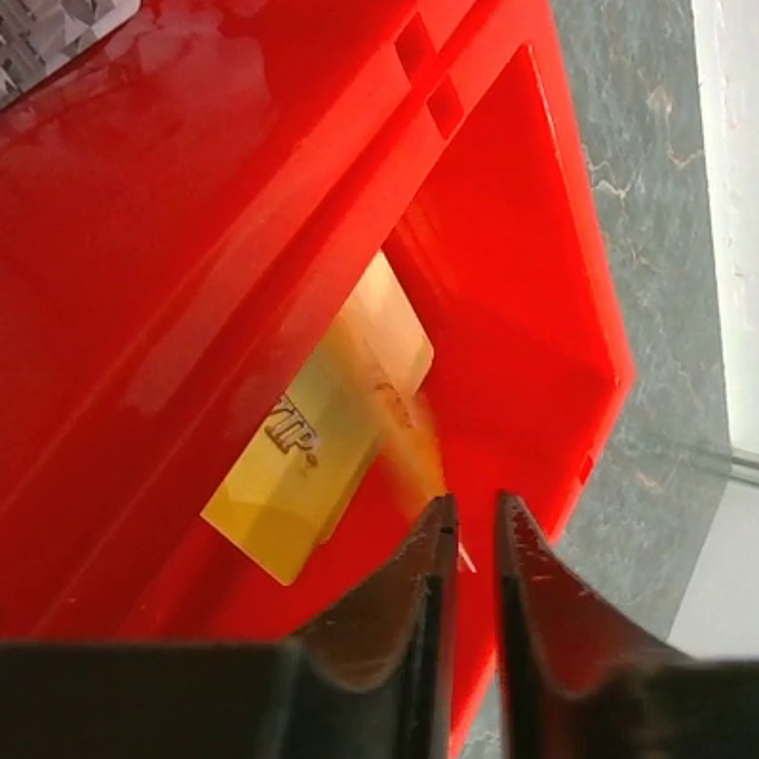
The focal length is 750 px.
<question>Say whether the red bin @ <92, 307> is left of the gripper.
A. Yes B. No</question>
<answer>A. Yes</answer>
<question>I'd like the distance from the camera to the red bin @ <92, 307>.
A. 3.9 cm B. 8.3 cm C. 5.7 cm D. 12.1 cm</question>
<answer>B. 8.3 cm</answer>
